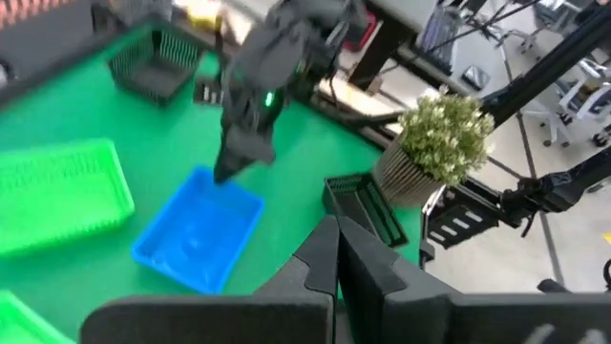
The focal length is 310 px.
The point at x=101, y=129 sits 49.7 cm from the camera.
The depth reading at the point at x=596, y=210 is 312.9 cm.
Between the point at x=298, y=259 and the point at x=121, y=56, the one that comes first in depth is the point at x=298, y=259.
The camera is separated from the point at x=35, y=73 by 48.7 cm.
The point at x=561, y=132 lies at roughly 365.5 cm from the camera.
